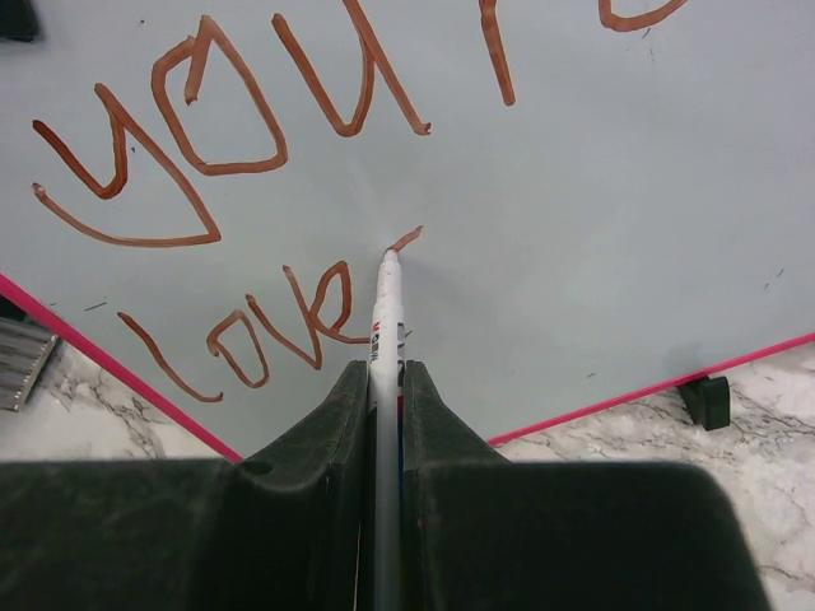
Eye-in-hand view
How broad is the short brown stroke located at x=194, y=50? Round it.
Roughly 1 inch.
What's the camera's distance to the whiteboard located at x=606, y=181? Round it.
About 7 inches from the camera.
